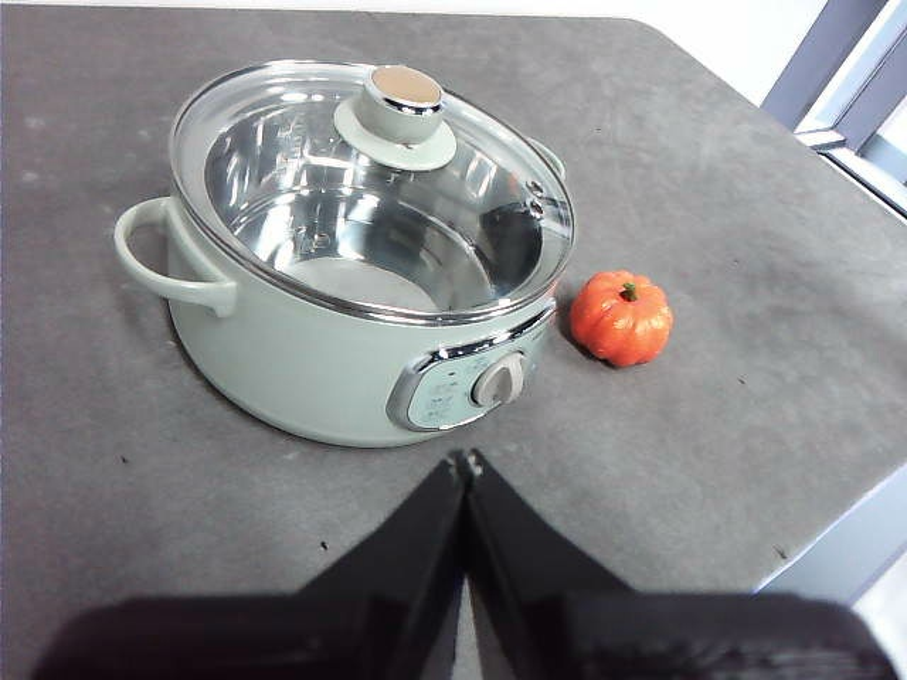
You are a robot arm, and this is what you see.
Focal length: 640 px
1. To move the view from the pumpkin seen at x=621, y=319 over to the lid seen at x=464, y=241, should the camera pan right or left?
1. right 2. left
2
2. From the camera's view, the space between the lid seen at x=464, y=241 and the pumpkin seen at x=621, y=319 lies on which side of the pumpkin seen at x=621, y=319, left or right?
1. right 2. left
2
